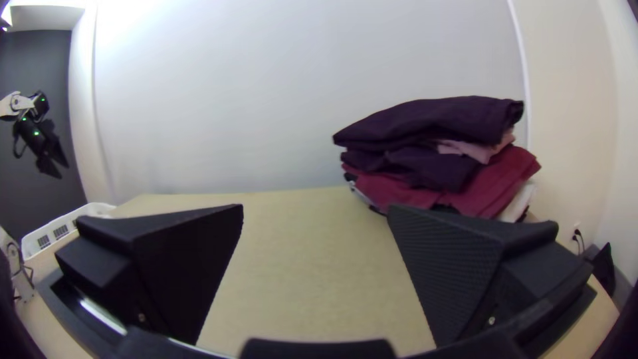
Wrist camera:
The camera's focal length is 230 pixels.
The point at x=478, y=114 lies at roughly 21.4cm from the camera.
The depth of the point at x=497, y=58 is 48.8cm.
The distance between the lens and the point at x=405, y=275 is 23.5cm.
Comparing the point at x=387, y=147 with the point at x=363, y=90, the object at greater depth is the point at x=363, y=90.
